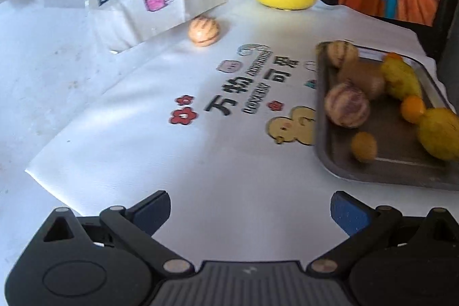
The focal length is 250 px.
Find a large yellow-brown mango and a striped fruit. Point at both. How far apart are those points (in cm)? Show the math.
Large yellow-brown mango: pixel (444, 138), depth ~ 19.7 cm
Striped fruit: pixel (204, 31), depth ~ 37.2 cm
Offset in the image plane ~ 31.5 cm
Depth offset = 37.2 - 19.7 = 17.5 cm
Total distance = sqrt(offset in the image plane**2 + depth offset**2) = sqrt(31.5**2 + 17.5**2) = 36.0 cm
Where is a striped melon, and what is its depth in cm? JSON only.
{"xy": [347, 110], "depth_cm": 23.1}
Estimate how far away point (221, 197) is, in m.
0.196
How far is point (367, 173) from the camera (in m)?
0.214
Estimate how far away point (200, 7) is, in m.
0.441
